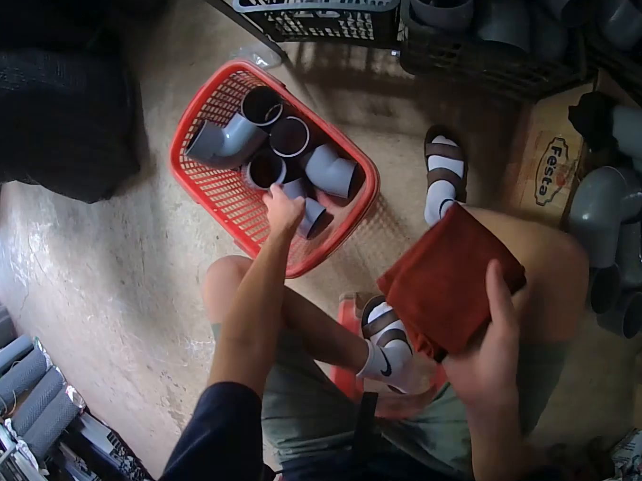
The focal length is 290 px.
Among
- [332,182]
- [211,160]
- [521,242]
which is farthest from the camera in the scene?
[332,182]

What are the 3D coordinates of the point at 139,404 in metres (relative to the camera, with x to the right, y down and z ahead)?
(-1.186, 1.027, 1.375)

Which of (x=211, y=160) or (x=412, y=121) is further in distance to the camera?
(x=412, y=121)

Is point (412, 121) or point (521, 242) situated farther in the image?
point (412, 121)

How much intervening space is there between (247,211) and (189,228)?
34.7cm

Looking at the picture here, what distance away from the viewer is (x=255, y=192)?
0.78 meters

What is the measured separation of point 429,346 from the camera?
24.0 cm

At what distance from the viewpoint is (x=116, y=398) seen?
58.08 inches

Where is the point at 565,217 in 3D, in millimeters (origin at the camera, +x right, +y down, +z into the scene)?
(395, -44, 347)

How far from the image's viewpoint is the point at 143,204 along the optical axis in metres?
0.97

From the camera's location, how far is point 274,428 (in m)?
0.38

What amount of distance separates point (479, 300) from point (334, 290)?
65.5 centimetres

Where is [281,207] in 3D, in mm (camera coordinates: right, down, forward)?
(-72, -61, 533)

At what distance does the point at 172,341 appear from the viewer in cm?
113.2

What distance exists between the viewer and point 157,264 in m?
1.02

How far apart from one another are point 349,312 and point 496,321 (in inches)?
21.92

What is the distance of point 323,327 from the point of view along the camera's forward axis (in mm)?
510

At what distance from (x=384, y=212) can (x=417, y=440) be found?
0.58 m

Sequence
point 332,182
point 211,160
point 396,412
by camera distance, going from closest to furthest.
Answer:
point 396,412
point 211,160
point 332,182

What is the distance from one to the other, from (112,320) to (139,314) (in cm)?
28.5

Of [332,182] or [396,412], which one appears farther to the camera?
[332,182]

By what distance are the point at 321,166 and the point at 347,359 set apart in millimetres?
433

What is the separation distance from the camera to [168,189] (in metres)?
0.91
